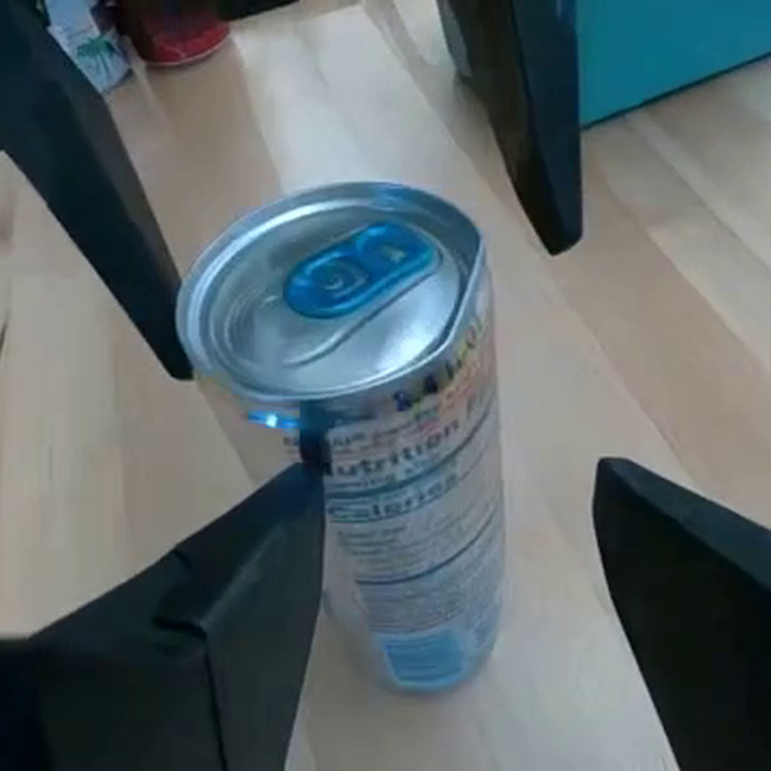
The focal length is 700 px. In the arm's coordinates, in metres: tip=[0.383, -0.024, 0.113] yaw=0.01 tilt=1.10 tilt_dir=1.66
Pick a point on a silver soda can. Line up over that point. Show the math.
Silver soda can: at (339, 292)
Going straight down, the gripper lands at: (506, 720)
Error right in the image ≈ -0.018 m
Error up in the image ≈ 0.028 m
Image right, in the arm's axes = (cos(yaw), sin(yaw)) = (cos(0.01), sin(0.01)) = (1.000, 0.010)
Image up, in the arm's axes = (-sin(yaw), cos(yaw)) = (-0.010, 1.000)
Move = error right × image right + error up × image up = -0.018 × (1.000, 0.010) + 0.028 × (-0.010, 1.000) = (-0.018, 0.028) m
New position = tip + move = (0.383, -0.024) + (-0.018, 0.028) = (0.365, 0.004) m
Length of the move = √((-0.018)² + 0.028²) = 0.033 m
Lined up before moving (within 0.02 m)? 0.033 ≥ 0.02, so no
